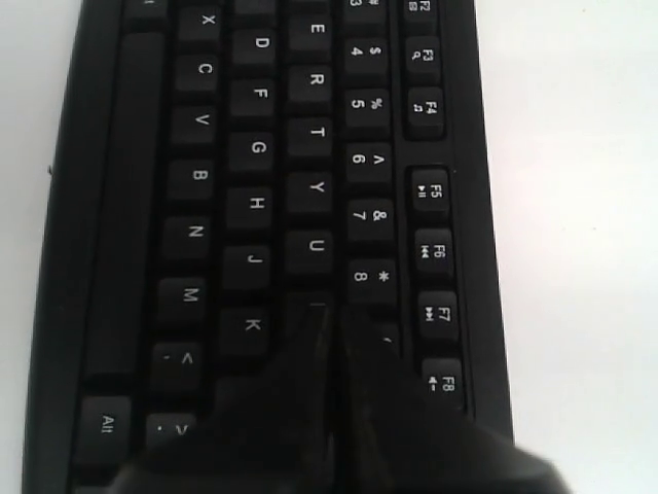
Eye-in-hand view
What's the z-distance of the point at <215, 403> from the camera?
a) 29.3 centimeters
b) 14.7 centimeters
b
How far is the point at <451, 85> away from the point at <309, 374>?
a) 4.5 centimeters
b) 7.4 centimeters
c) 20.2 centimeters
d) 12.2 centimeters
d
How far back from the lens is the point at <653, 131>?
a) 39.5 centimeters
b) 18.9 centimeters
b
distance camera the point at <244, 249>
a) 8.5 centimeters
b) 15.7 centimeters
b
